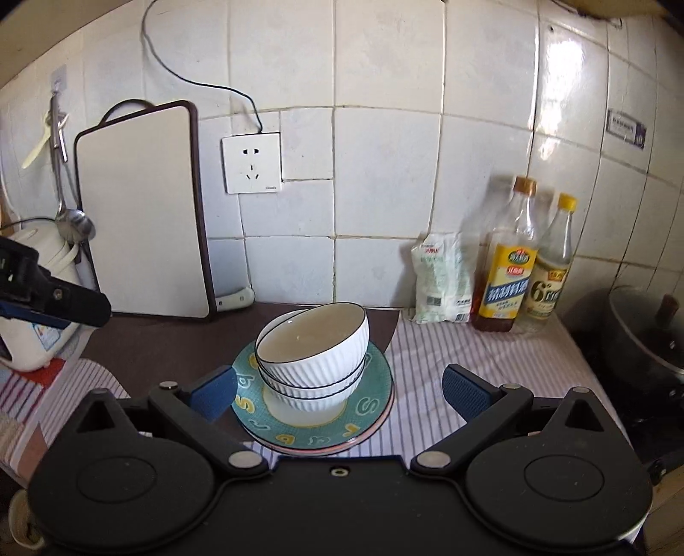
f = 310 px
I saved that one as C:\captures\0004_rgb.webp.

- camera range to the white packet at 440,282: 48.4 cm.
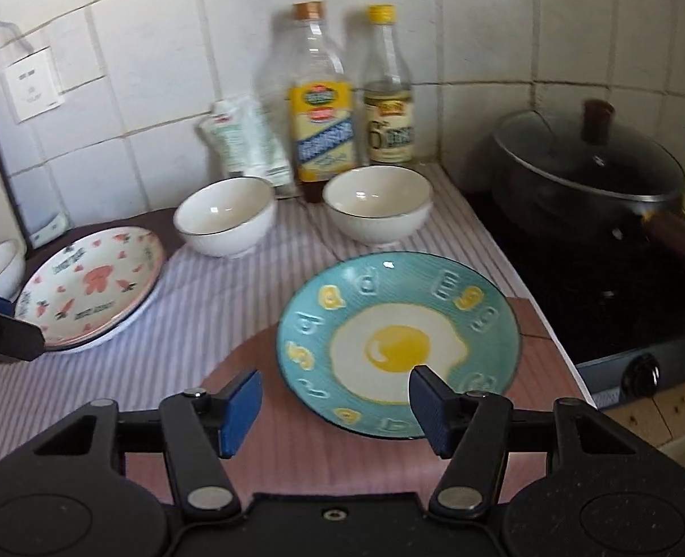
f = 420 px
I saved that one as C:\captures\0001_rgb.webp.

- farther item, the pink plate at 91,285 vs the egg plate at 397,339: The pink plate.
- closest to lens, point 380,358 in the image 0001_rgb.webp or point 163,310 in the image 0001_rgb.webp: Point 380,358 in the image 0001_rgb.webp.
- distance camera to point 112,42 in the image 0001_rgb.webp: 43.3 cm.
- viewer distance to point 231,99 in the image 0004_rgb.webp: 37.9 cm.
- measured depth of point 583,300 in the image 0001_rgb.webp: 43.3 cm.
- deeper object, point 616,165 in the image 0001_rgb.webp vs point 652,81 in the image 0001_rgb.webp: Point 652,81 in the image 0001_rgb.webp.
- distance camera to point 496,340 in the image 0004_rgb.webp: 48.3 cm.
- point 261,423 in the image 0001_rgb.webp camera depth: 31.7 cm.
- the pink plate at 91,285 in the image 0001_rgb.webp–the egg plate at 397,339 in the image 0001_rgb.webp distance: 36.5 cm.
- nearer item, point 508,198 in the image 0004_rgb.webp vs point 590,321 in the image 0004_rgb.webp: Point 508,198 in the image 0004_rgb.webp.
